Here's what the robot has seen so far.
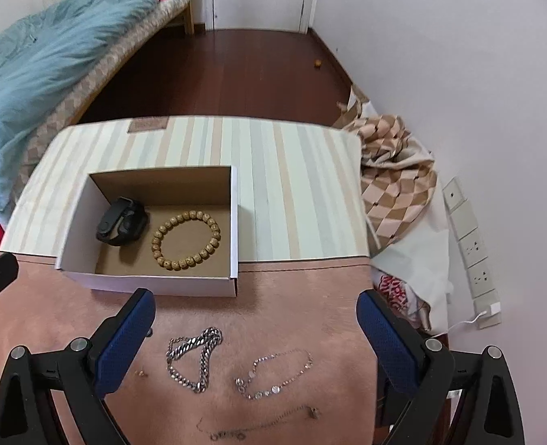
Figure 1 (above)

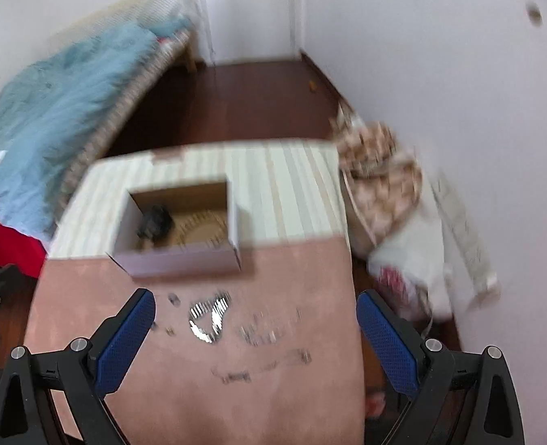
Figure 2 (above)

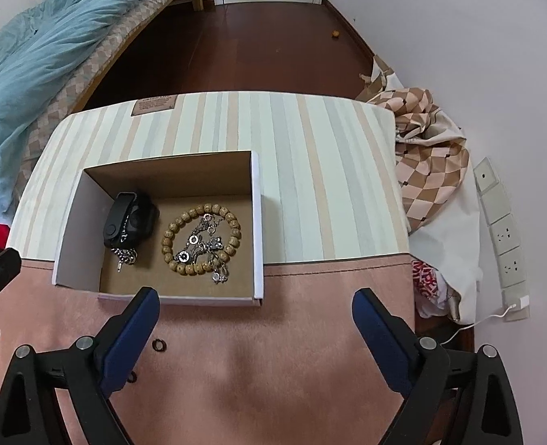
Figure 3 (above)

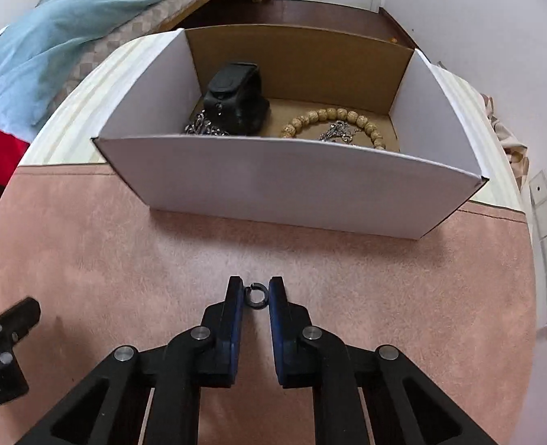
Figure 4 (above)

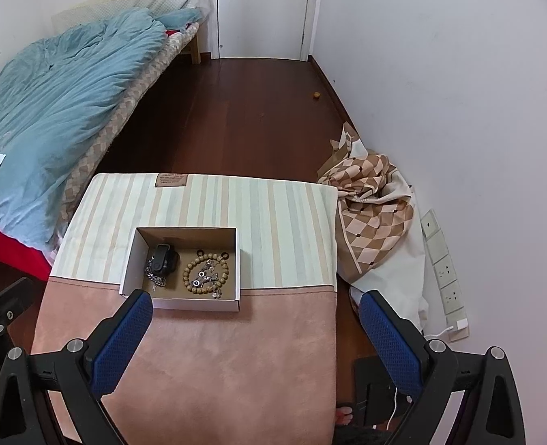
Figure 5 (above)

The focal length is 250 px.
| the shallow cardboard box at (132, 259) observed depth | 35.3cm |
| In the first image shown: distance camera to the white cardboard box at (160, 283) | 20.0cm |
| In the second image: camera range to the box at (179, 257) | 30.5cm |
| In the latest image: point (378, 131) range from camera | 108.2cm |
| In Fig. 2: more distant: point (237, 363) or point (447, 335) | Point (447, 335) |
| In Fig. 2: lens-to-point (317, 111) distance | 144.7cm |
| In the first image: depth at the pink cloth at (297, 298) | 26.3cm |
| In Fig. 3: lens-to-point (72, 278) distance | 17.0cm |
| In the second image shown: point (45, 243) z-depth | 43.7cm |
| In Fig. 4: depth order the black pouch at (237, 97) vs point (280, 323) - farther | The black pouch at (237, 97) |
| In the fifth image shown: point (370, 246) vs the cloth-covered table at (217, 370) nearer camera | The cloth-covered table at (217, 370) |
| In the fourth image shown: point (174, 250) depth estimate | 13.9cm |
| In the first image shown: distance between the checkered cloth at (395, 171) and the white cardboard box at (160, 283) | 70.9cm |
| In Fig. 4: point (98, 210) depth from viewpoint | 15.0cm |
